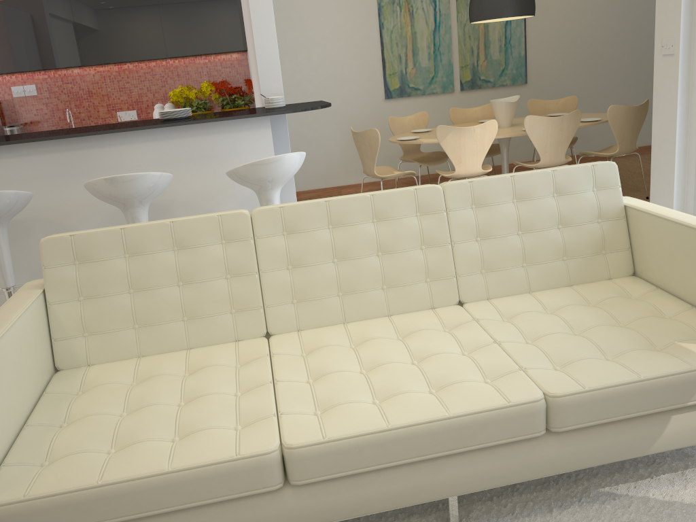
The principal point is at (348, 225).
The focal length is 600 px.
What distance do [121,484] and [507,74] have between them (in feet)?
21.2

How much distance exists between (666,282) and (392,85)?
488 centimetres

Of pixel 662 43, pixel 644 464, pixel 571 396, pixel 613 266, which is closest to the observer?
pixel 571 396

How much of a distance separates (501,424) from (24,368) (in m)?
1.52

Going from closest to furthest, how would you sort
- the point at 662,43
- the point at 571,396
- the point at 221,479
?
the point at 221,479, the point at 571,396, the point at 662,43

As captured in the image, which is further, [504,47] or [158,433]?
[504,47]

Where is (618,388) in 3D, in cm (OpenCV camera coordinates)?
(80, 48, 179)

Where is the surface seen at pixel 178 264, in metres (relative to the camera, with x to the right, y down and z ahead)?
(-0.65, 0.15, 2.30)

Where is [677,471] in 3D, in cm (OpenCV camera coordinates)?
(111, 82, 202)

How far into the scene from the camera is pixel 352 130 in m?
5.40

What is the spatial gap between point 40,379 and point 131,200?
1.26m

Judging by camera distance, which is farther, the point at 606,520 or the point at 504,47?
the point at 504,47

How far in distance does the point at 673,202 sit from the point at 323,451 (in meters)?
3.62

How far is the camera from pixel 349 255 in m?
2.39

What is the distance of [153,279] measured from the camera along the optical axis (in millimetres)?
2277

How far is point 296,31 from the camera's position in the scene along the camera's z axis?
6.54 meters

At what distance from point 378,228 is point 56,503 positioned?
1.42 meters

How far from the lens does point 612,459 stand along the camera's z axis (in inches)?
73.3

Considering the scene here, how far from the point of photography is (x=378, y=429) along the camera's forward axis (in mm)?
1685

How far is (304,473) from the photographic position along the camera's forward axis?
5.46 feet

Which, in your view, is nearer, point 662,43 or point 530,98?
point 662,43

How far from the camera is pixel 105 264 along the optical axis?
2.26 meters

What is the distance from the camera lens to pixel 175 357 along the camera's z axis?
7.32 ft
